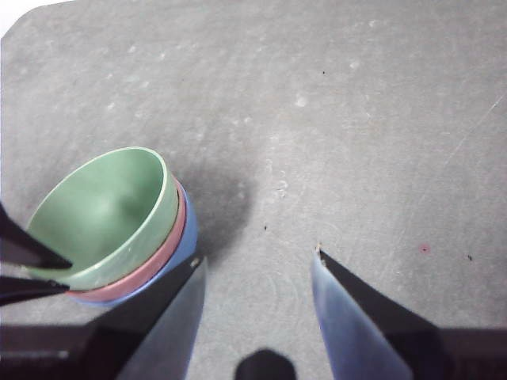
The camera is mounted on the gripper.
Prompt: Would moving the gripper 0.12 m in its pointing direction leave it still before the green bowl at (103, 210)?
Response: Yes

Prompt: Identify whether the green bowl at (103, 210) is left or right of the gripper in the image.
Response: left

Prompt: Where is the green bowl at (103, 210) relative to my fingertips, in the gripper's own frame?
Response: Left by 0.172 m, down by 0.093 m, forward by 0.245 m

